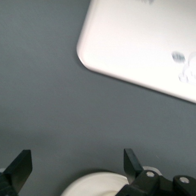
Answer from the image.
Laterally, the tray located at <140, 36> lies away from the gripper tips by 11.6 cm right.
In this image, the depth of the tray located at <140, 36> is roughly 32.0 cm.
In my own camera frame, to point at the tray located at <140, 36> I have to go up.
